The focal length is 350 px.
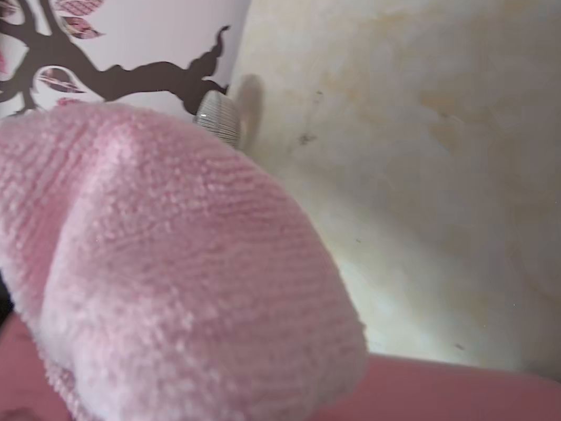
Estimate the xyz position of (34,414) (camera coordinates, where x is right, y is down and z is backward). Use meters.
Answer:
(-0.067, 0.053, -0.091)

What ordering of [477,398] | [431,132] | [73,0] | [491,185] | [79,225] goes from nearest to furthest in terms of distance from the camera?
[79,225] < [477,398] < [491,185] < [431,132] < [73,0]

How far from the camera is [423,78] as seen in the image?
26.9 cm

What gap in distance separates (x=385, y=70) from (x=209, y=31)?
1.444 ft

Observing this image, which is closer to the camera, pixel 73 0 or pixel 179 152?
pixel 179 152

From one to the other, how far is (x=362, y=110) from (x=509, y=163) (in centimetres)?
12.3

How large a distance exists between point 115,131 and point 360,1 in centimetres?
34.0

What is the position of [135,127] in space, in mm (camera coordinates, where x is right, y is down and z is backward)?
(-25, -14, -57)

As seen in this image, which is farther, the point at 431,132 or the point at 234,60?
the point at 234,60

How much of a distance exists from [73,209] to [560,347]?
213 millimetres

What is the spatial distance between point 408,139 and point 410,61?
0.056 m

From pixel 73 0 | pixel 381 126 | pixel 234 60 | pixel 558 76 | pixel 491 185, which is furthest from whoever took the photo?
pixel 234 60

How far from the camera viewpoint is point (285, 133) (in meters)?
0.427

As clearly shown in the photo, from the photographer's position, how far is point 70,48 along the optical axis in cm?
53.0

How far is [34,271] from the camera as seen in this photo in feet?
0.181

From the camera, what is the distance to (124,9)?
548mm

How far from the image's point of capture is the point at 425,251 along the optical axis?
0.844ft

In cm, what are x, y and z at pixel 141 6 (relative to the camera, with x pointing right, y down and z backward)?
(-24.5, -34.0, -55.9)

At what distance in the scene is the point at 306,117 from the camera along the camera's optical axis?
391 mm

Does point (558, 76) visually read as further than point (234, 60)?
No

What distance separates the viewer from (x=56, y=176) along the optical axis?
55 mm

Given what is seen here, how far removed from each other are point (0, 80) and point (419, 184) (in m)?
0.641

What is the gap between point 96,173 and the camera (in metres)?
0.056
